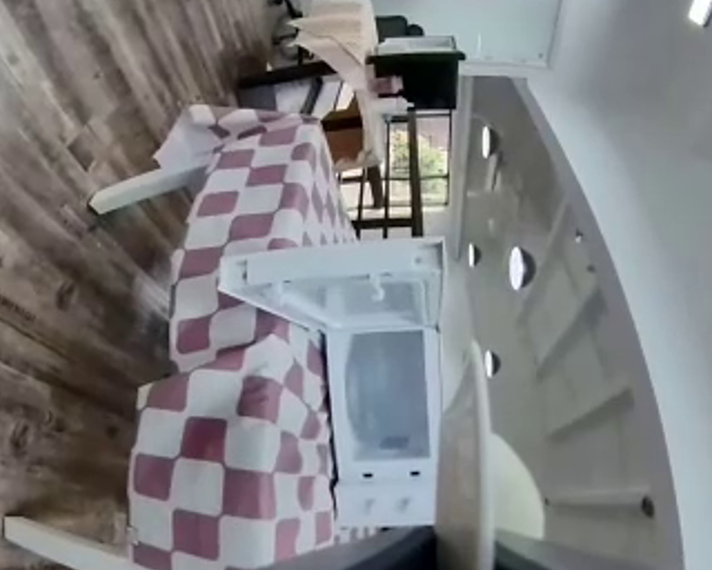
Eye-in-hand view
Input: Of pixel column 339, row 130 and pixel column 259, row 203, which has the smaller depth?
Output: Pixel column 259, row 203.
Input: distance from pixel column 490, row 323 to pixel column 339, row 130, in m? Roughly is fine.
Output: About 4.8 m.
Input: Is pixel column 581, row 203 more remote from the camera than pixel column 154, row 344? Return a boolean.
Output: True
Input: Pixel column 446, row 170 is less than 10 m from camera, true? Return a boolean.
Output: True
